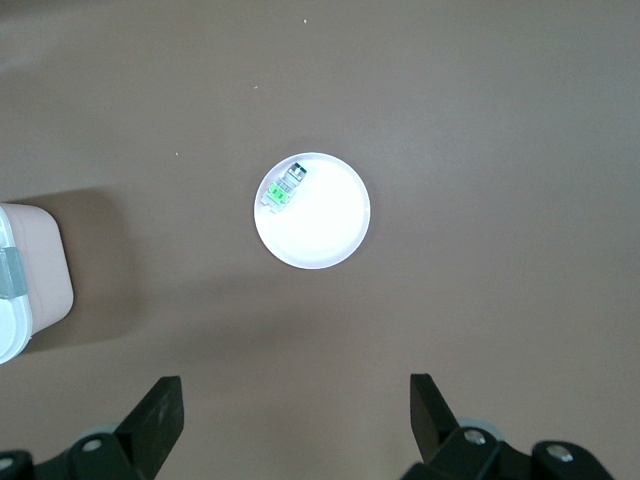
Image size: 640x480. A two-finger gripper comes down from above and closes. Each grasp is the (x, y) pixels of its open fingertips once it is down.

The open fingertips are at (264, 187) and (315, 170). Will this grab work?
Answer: No

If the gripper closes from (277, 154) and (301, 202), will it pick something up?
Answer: Yes

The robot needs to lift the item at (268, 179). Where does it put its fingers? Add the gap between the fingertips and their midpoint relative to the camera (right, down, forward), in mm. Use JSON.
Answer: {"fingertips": [[251, 205], [299, 199]], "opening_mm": 77, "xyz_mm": [-75, -63, 626]}

